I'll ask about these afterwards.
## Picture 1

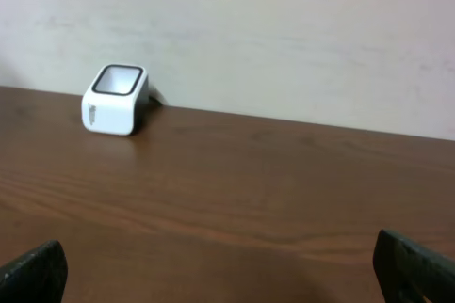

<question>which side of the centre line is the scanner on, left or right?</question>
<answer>left</answer>
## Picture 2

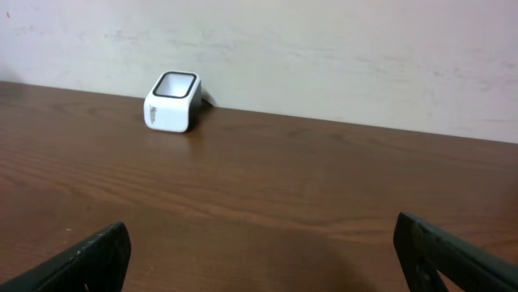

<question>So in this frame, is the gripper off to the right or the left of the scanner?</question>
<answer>right</answer>
